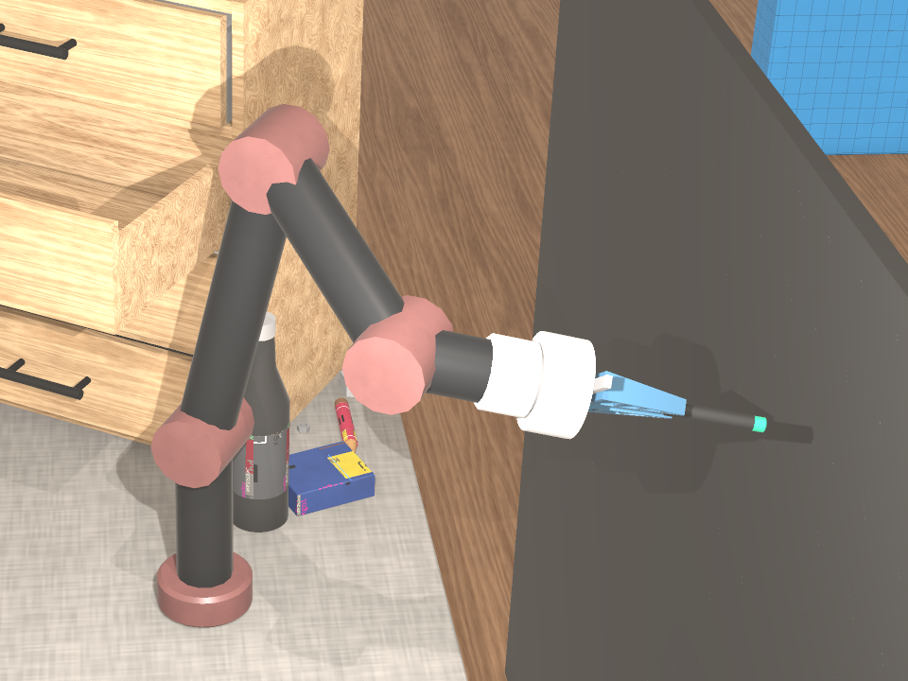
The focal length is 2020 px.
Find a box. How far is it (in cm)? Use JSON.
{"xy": [327, 479], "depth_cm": 208.0}
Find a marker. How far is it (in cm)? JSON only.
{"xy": [345, 423], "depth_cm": 219.9}
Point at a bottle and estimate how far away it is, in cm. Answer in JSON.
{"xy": [265, 445], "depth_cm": 198.9}
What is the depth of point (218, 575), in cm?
189.4
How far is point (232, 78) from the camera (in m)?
1.919
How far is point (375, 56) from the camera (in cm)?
561.0
